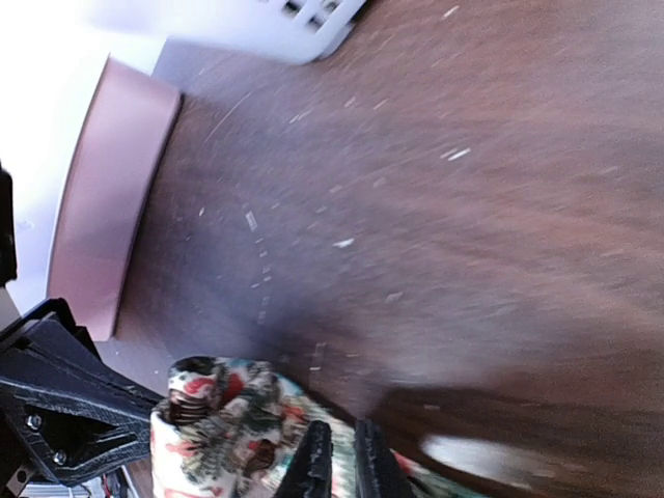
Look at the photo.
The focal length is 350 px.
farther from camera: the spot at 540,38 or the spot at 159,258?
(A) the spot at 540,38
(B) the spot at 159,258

(B)

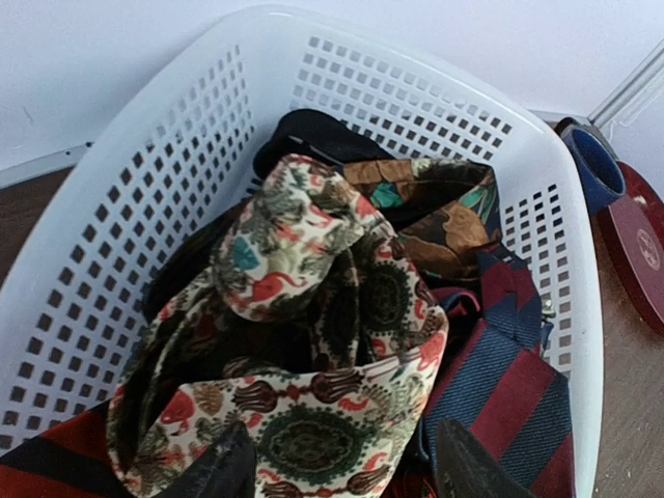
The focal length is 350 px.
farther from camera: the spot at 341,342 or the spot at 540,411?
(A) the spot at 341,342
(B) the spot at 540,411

(A)

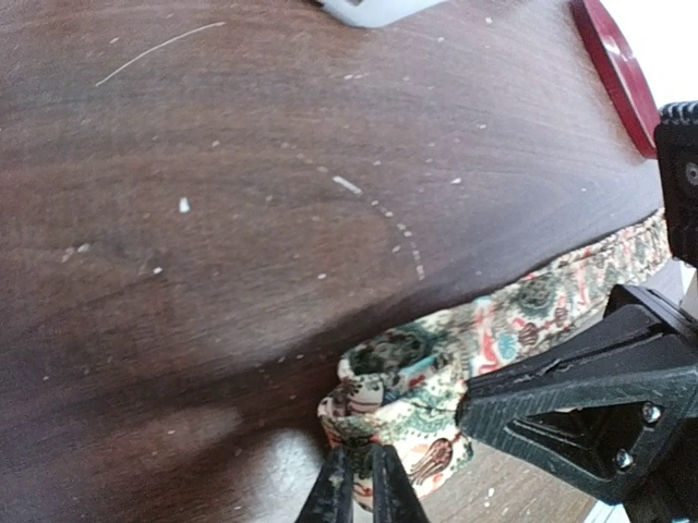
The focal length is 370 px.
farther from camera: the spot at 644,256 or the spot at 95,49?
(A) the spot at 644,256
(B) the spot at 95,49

(A)

